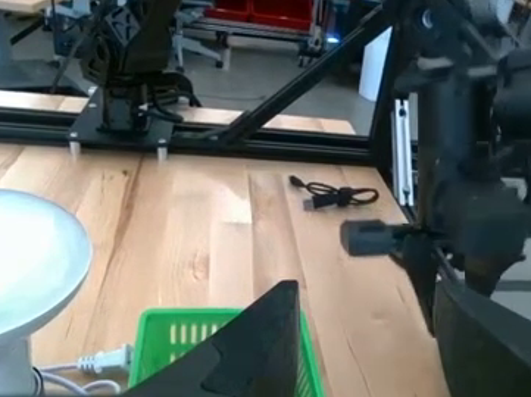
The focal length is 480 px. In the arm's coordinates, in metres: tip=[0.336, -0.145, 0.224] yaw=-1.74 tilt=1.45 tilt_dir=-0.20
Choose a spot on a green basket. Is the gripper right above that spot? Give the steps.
Green basket: pixel (174, 330)
Spot straight below the gripper: below the image
Error right in the image ~ -0.088 m
Error up in the image ~ 0.174 m
Image right, in the arm's axes = (cos(yaw), sin(yaw)) = (cos(-1.74), sin(-1.74)) = (-0.168, -0.986)
Image up, in the arm's axes = (-sin(yaw), cos(yaw)) = (0.986, -0.168)
Move = error right * image right + error up * image up = -0.088 * (-0.168, -0.986) + 0.174 * (0.986, -0.168) = (0.186, 0.058) m
Target = tip + move = (0.336, -0.145) + (0.186, 0.058) = (0.522, -0.087) m
Distance to move = sqrt(0.186**2 + 0.058**2) = 0.195 m
Lined up (within 0.02 m)? 0.195 >= 0.02, so no
